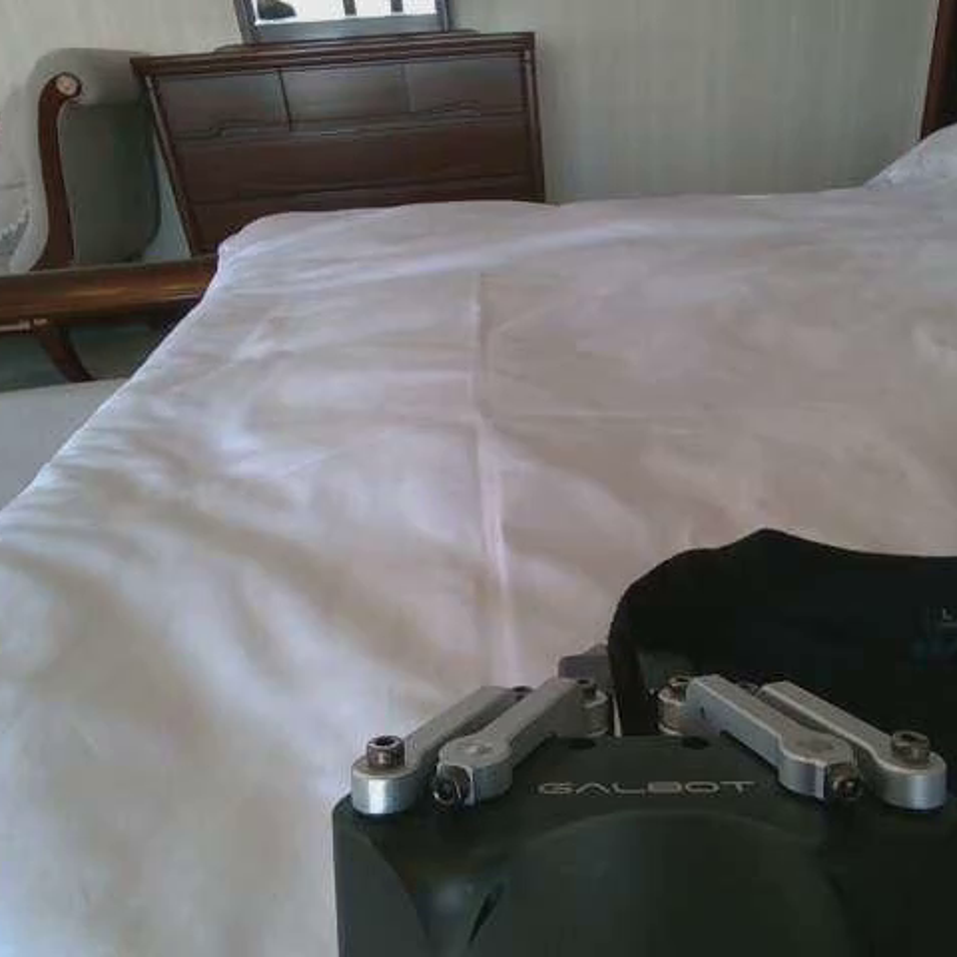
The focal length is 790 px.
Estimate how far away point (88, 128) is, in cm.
218.9
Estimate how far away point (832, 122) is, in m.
3.032
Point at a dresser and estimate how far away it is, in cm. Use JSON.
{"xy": [383, 120], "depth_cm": 238.5}
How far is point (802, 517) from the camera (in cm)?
37.3
